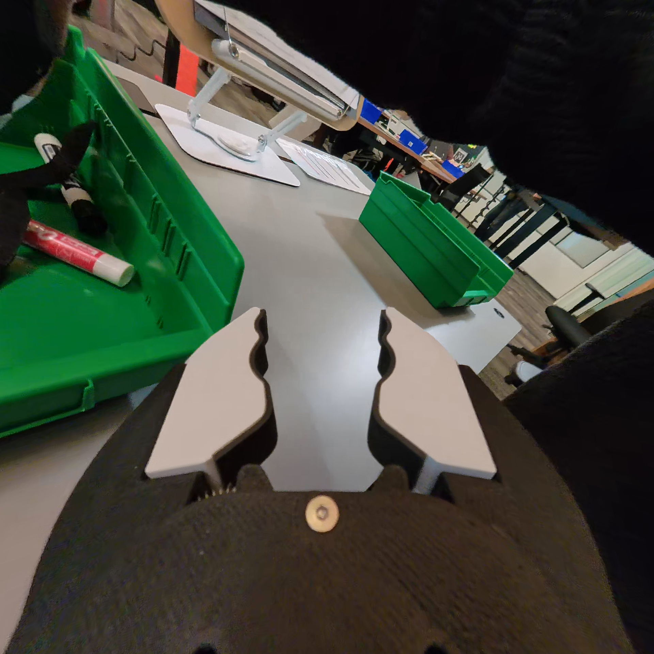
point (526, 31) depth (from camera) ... 0.14 m
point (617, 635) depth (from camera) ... 0.04 m
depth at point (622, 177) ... 0.17 m
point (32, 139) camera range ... 0.25 m
